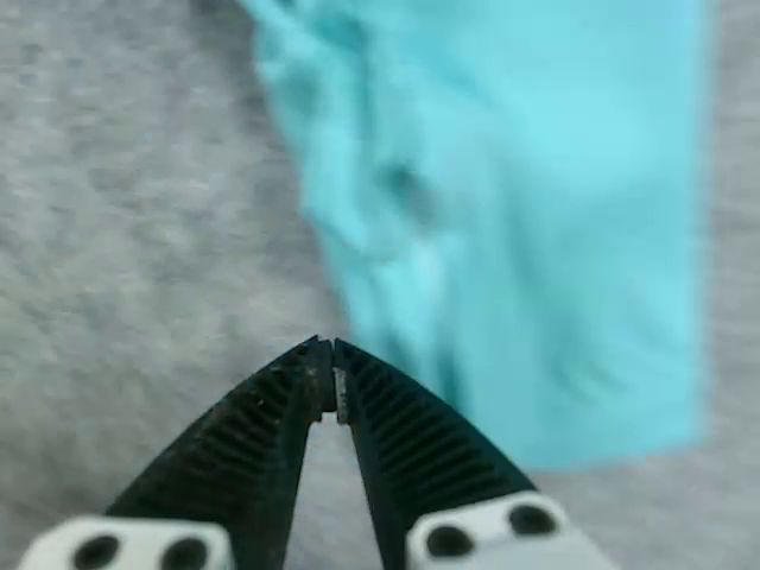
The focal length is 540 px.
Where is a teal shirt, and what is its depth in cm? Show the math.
Location: (534, 225)
Edges: (317, 235), (703, 235)
Apparent size = 703 - 317 = 386 px
Physical size ≈ 13.0 cm
Distance = focal length · physical size / apparent size = 540 · 13.0 / 386 = 18.2 cm
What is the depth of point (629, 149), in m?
0.16
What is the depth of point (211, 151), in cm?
14.9
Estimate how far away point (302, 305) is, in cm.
17.2
